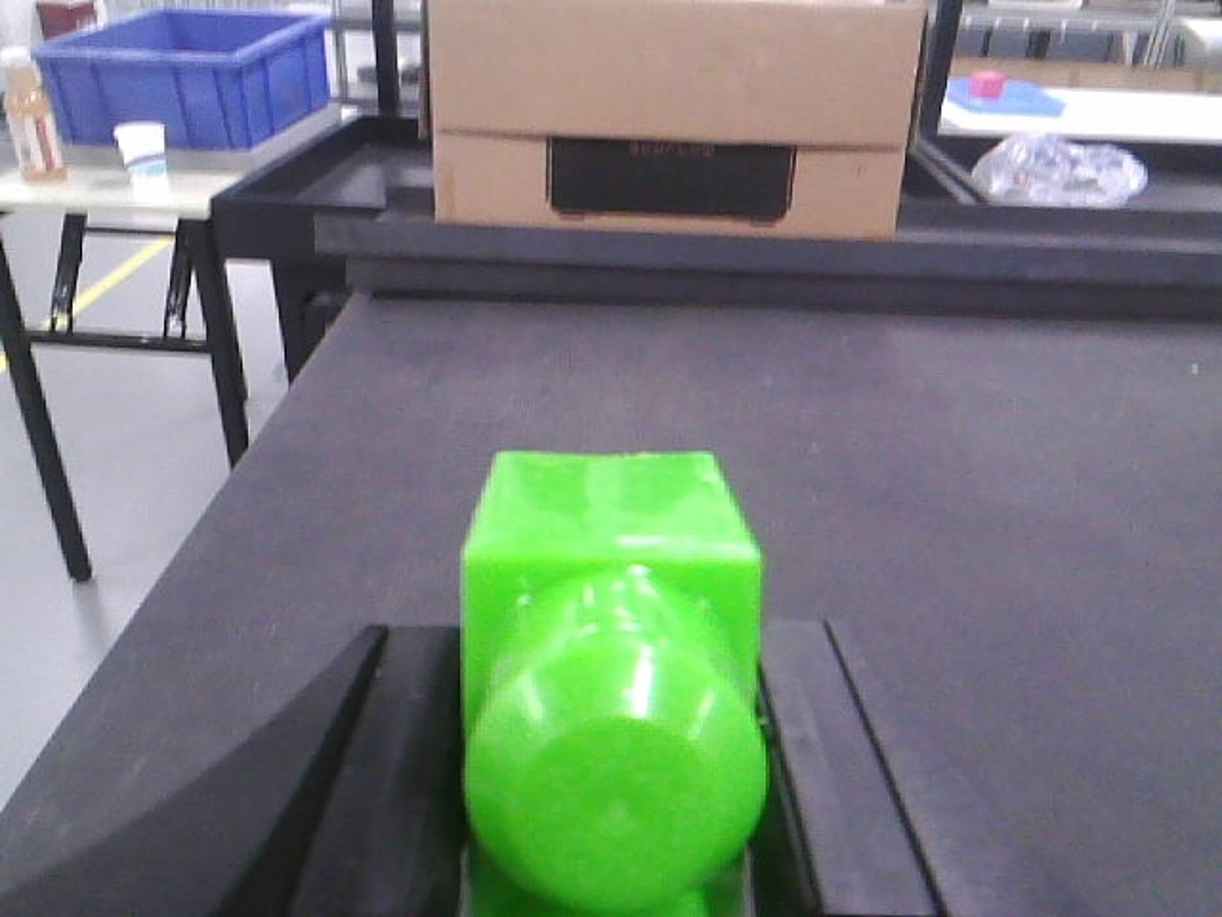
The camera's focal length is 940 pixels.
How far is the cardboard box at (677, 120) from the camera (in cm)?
88.7
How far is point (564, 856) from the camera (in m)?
0.084
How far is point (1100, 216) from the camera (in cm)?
115.8
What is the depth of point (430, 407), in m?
0.765
